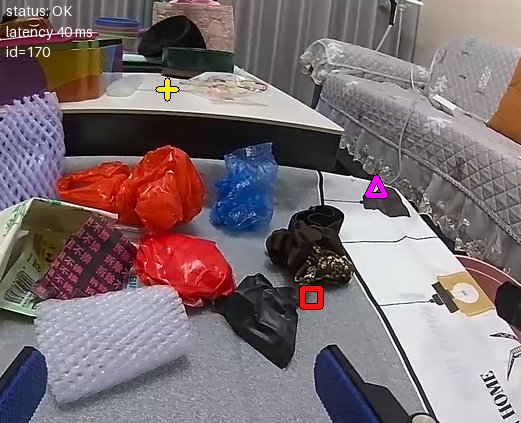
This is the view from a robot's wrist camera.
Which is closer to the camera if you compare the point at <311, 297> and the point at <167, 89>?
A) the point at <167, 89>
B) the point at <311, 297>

B

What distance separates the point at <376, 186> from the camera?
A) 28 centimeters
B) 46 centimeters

B

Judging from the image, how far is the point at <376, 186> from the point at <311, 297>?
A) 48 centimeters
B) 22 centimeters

B

